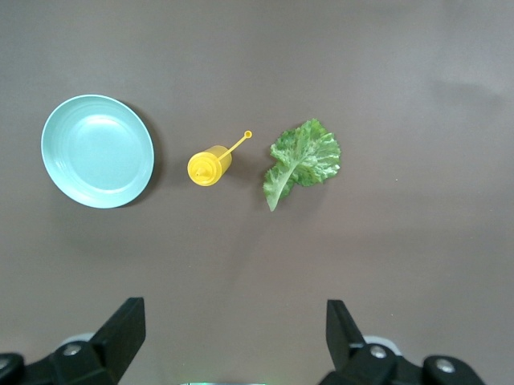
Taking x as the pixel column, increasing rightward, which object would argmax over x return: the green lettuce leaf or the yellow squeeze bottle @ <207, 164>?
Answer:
the green lettuce leaf
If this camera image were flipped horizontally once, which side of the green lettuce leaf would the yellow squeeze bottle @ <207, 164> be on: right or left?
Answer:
right
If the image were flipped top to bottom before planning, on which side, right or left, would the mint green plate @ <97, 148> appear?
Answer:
left
